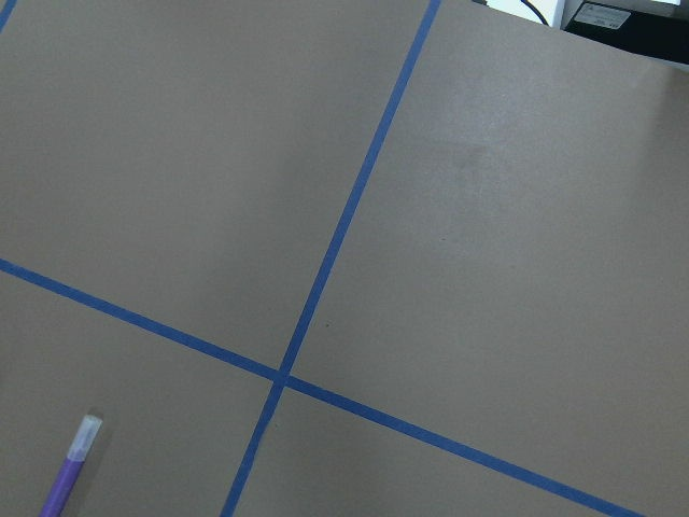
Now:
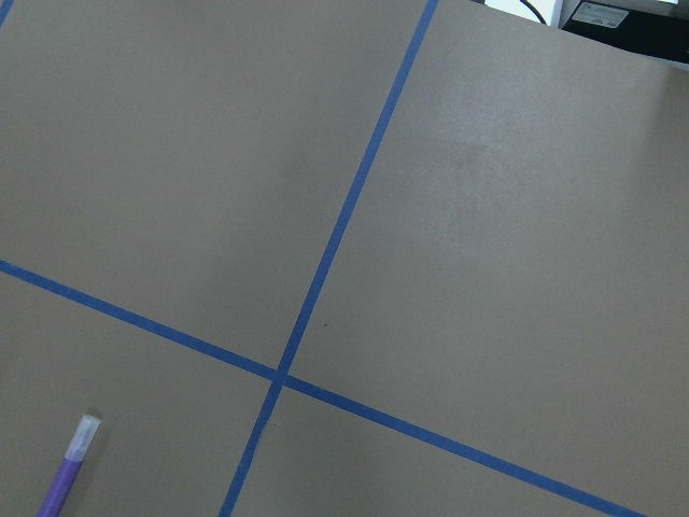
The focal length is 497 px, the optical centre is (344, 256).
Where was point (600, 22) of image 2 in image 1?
[602, 23]
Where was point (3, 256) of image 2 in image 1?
[5, 256]
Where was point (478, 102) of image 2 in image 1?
[480, 103]
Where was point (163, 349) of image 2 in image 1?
[164, 349]
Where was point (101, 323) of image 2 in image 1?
[103, 323]
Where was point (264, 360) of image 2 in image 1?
[265, 360]
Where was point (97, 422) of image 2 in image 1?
[99, 423]
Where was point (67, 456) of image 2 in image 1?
[68, 456]
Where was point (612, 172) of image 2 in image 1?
[613, 174]
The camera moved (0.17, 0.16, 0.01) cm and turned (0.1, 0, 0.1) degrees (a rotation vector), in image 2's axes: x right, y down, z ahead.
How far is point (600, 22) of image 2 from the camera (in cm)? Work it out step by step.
In image 1: (602, 23)
Lens distortion: small
Without the rotation = (602, 23) rotated by (-0.1, 0, -0.1) degrees = (601, 24)
Shift in y = 24 − 22 = 2 px, too small to triangulate
Depth by eye ≈ 54.5 cm
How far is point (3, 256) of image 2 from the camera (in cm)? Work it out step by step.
In image 1: (5, 256)
Lens distortion: small
Without the rotation = (5, 256) rotated by (-0.1, 0, -0.1) degrees = (5, 257)
Shift in x = 5 − 3 = 2 px, too small to triangulate
Depth by eye ≈ 46.1 cm
